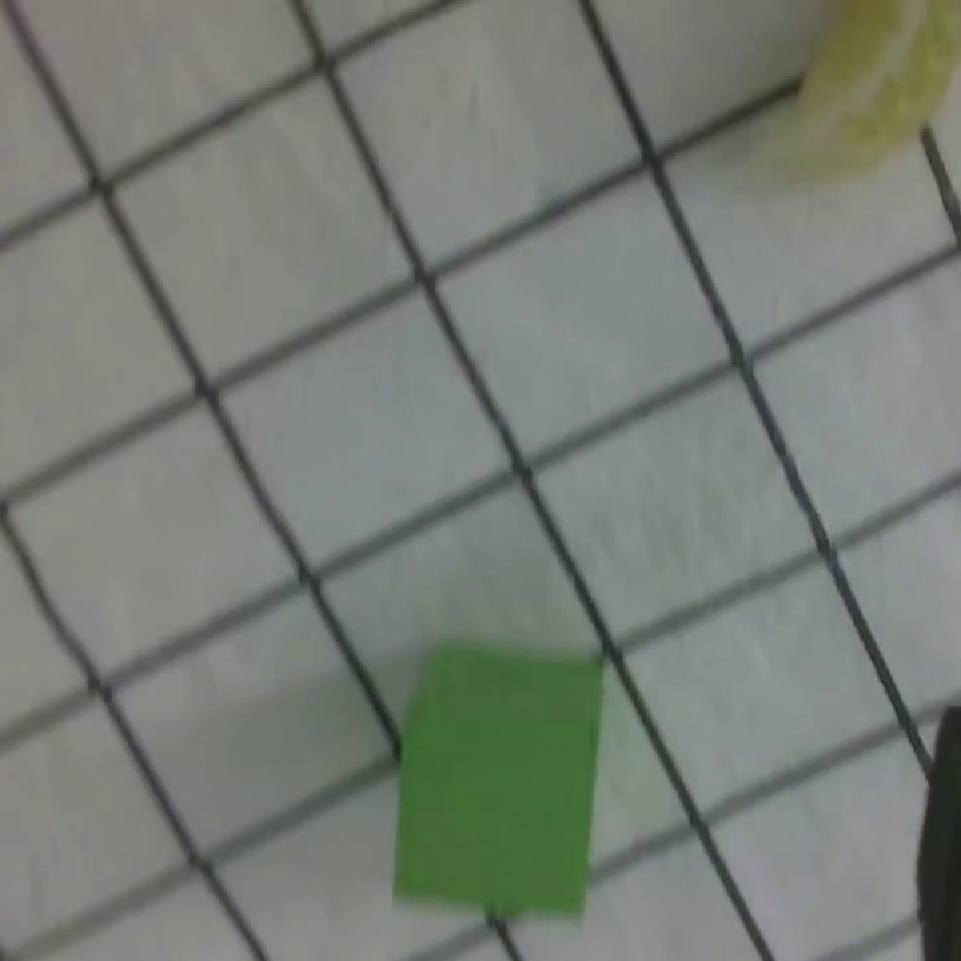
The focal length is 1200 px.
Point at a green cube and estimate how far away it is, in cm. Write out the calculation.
Position in the image: (499, 738)
Edges: (487, 908), (508, 653)
Size in pixels = sqrt((508 - 487)^2 + (908 - 653)^2) = 256 px
Actual size ≈ 4.6 cm
Depth = focal length * actual size / size in pixels = 1200 * 4.6 / 256 = 21.6 cm
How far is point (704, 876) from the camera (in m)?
0.245
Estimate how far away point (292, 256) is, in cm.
22.2
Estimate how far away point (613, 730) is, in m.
0.239
